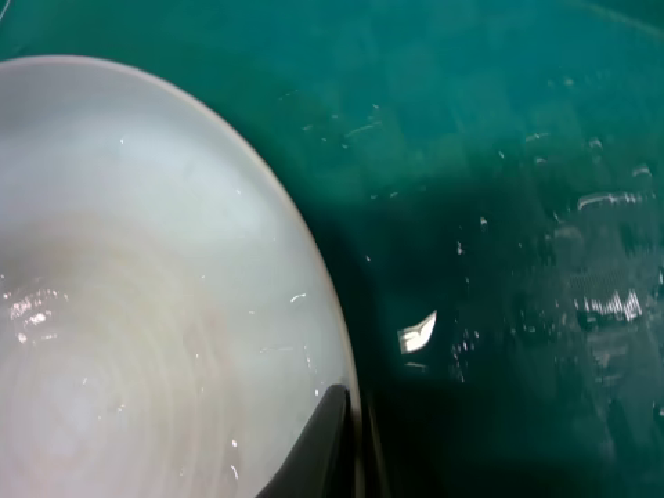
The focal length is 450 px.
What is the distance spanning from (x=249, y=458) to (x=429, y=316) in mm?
53

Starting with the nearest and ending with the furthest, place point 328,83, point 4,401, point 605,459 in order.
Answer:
1. point 605,459
2. point 328,83
3. point 4,401

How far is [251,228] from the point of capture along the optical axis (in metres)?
0.108

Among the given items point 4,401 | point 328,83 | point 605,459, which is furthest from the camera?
point 4,401

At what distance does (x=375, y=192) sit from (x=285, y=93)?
3.5 cm

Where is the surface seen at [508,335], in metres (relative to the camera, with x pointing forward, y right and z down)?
(0.092, 0.037, 0.018)

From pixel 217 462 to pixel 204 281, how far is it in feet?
0.141

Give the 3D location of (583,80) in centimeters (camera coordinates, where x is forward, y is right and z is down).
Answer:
(9.2, 5.4, -3.6)

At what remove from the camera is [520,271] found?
9.3 centimetres

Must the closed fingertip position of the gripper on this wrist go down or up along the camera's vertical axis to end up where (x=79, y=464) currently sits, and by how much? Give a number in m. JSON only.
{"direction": "down", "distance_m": 0.022}

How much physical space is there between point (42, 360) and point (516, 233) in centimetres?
12.9

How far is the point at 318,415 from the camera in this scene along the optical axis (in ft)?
0.256

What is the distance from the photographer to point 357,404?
9.6 cm

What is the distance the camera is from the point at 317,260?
4.09 inches

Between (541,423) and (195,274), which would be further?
(195,274)

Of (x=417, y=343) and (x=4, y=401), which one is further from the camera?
(x=4, y=401)

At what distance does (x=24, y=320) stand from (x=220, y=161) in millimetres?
75

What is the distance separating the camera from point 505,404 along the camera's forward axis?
9.1cm

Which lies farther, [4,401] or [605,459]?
[4,401]

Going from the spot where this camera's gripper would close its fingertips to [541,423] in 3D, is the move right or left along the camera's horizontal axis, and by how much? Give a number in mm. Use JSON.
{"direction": "right", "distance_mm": 38}

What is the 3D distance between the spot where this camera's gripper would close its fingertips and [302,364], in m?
0.016

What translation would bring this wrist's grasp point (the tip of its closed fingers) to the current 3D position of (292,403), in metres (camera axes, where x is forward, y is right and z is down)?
(0.008, -0.014, 0.001)

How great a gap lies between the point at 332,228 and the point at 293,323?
0.93 inches

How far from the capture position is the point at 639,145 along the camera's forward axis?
8.8cm

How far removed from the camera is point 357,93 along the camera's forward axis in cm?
10.8

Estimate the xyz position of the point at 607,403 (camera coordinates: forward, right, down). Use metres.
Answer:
(0.086, 0.055, 0.031)

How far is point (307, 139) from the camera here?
0.111 m
